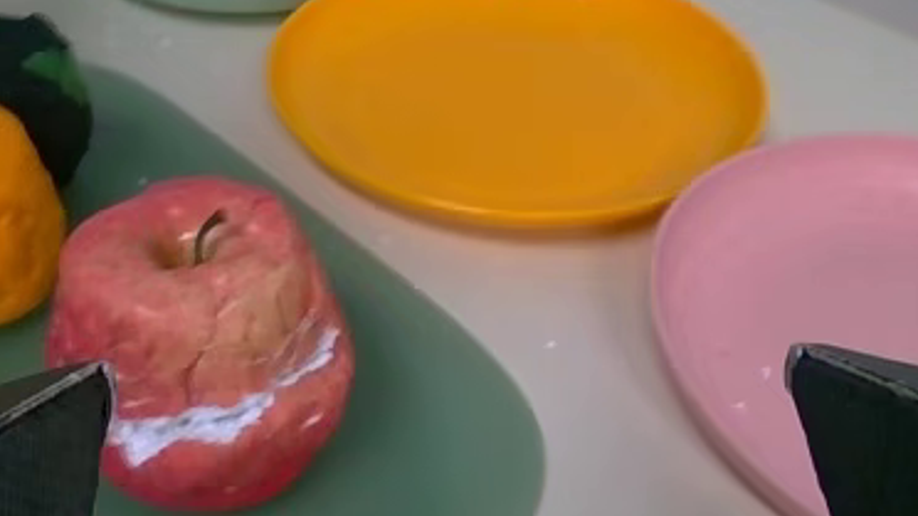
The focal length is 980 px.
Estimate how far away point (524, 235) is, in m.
0.341
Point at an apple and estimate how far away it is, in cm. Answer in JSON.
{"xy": [191, 285], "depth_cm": 21.4}
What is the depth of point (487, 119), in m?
0.389
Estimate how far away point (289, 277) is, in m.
0.226
